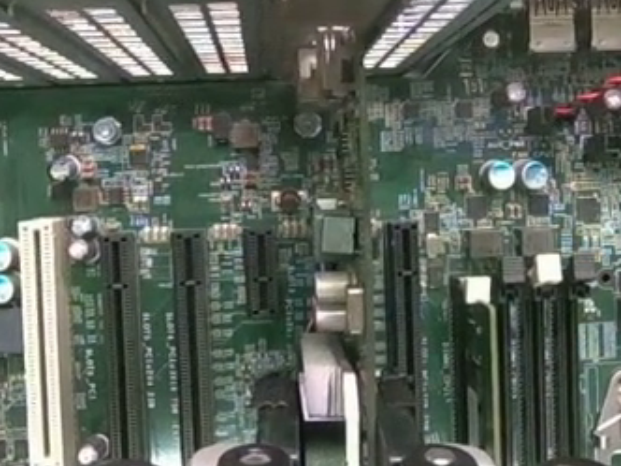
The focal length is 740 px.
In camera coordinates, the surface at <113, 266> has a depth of twenty-one centimetres.
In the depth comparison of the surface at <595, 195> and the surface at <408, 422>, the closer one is the surface at <408, 422>.
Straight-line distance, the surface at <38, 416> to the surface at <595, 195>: seventeen centimetres.
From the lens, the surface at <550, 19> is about twenty centimetres away.
